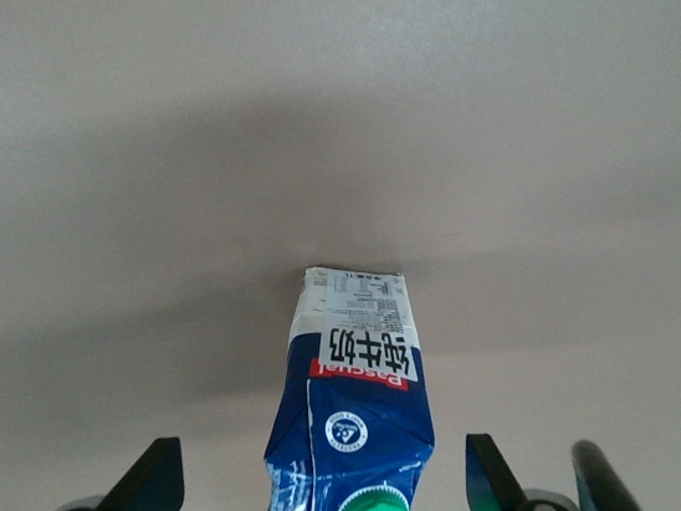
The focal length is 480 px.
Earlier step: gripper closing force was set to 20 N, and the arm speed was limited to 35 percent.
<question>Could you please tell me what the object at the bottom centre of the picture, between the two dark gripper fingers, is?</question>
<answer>It is a blue and white carton with a green cap.</answer>
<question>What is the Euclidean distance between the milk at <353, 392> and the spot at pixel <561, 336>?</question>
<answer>~9.8 inches</answer>
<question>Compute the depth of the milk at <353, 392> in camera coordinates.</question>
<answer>~8.3 inches</answer>
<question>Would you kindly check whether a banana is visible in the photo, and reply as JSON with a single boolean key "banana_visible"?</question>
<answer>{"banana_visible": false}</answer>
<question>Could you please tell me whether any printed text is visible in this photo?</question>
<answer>Yes, there is.</answer>
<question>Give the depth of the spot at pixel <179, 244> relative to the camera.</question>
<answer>~14.0 inches</answer>
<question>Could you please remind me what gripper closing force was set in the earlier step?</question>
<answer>The gripper closing force was set to 20 N.</answer>
